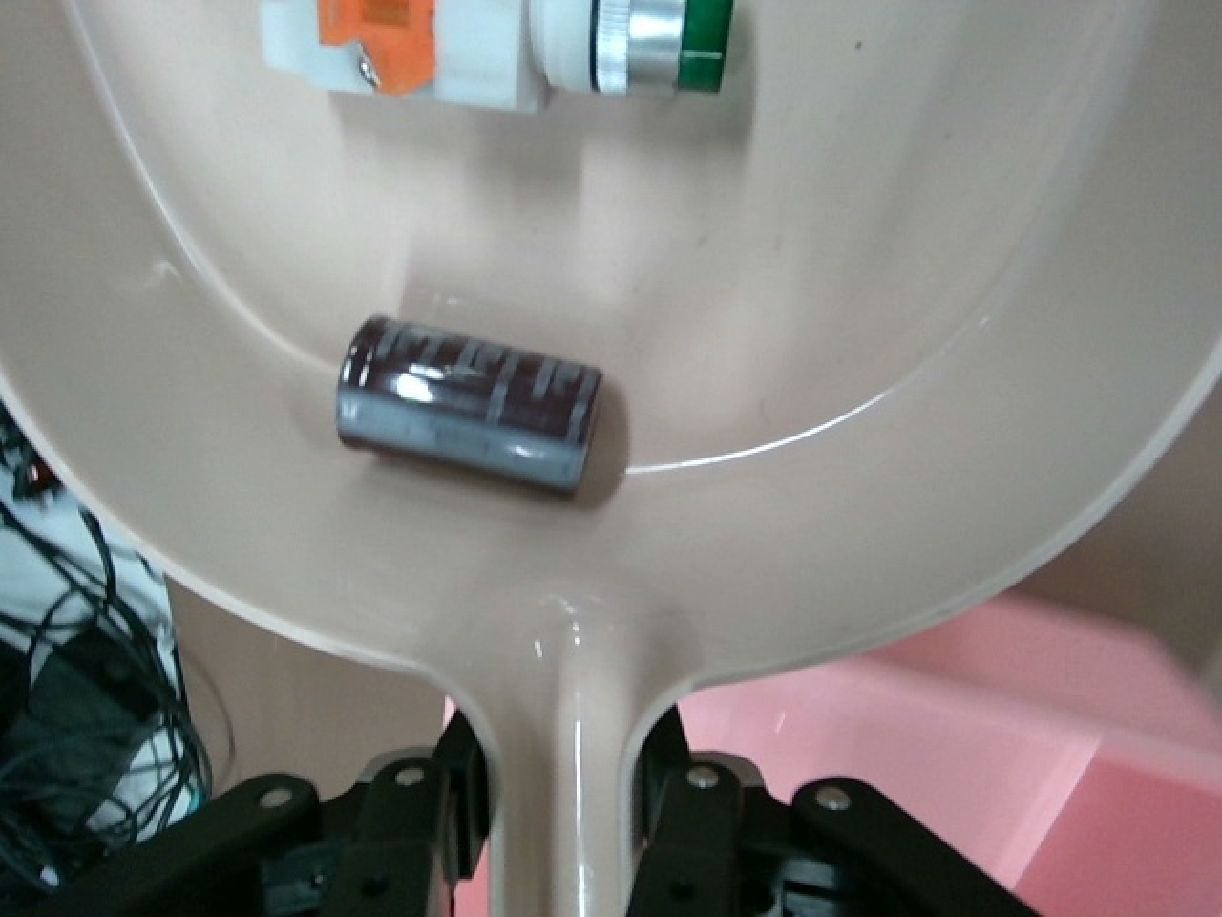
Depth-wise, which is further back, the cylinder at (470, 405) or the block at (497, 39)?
cylinder
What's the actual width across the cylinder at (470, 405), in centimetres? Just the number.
2.6
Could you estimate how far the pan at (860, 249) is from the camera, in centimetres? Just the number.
14.6
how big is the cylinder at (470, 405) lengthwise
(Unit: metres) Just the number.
0.052
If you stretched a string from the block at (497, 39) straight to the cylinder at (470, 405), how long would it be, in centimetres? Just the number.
6.7
